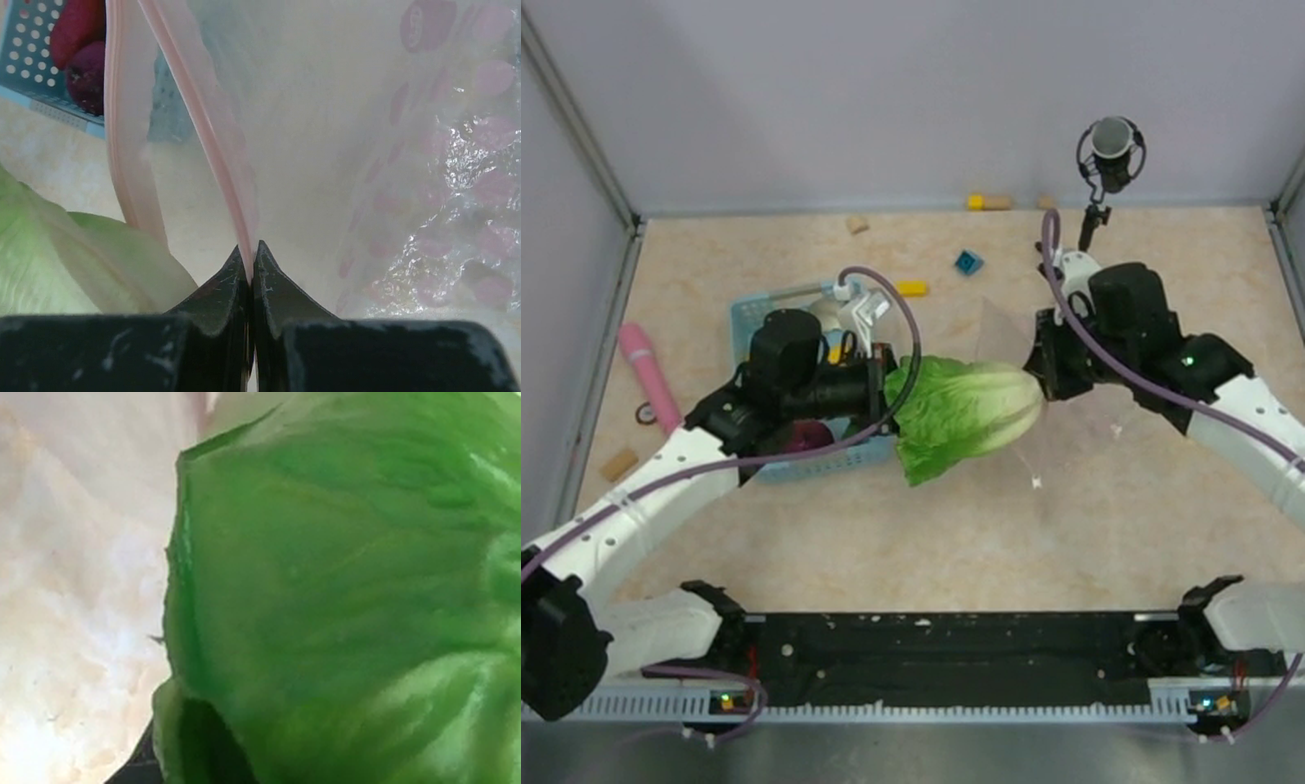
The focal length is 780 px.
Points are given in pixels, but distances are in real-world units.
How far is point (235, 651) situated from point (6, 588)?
288 millimetres

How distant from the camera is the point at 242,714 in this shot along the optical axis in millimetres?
90

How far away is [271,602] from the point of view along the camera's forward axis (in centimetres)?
9.5

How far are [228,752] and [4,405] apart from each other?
1.056ft

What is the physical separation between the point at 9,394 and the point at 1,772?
179 millimetres

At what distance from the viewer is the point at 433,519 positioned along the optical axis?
0.317 feet

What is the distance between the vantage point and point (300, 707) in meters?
0.09

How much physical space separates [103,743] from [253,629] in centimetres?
31.3

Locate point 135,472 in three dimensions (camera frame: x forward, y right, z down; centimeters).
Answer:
(43.1, -6.9, -6.3)

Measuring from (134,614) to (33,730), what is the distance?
0.286 ft

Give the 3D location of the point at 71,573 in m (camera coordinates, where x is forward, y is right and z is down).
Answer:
(0.388, -0.095, -0.007)

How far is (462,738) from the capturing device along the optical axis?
0.257 ft

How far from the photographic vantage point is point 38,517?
378 millimetres

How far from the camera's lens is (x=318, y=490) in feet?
0.33

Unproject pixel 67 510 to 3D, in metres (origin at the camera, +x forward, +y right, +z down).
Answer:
(0.392, -0.098, -0.039)

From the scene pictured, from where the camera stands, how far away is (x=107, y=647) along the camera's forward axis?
399mm

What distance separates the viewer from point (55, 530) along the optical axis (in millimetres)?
383
